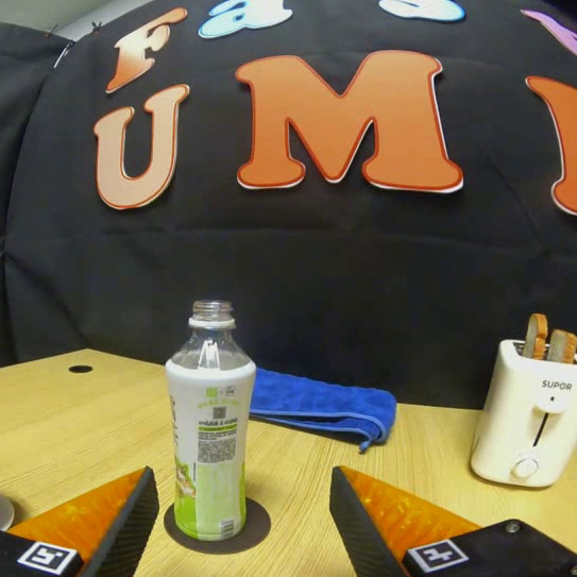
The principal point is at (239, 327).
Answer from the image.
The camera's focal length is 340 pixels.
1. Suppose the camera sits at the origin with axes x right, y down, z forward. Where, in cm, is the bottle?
-1.7, 2.9, 19.9
